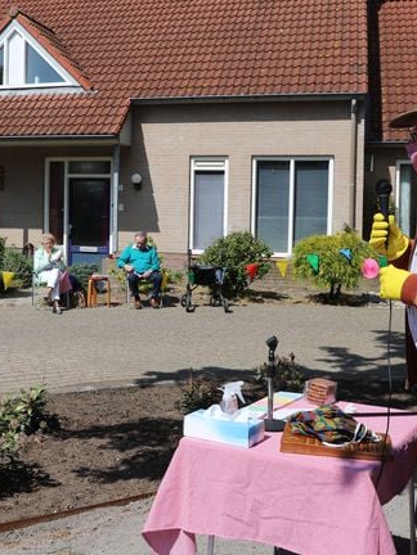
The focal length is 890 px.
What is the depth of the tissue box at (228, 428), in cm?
385.7
